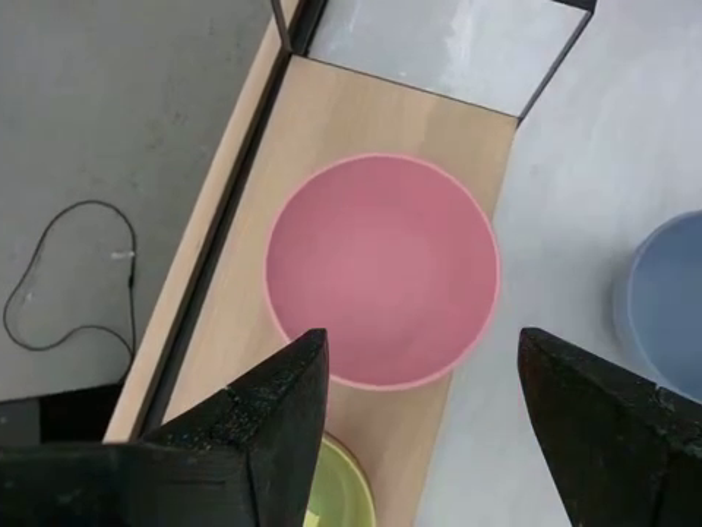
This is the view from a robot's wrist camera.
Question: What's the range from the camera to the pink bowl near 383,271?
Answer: 36.2 cm

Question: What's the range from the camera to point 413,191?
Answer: 31.8 cm

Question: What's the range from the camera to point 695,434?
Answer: 5.7 cm

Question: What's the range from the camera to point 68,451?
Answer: 3.6 cm

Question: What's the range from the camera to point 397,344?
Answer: 34.1 cm

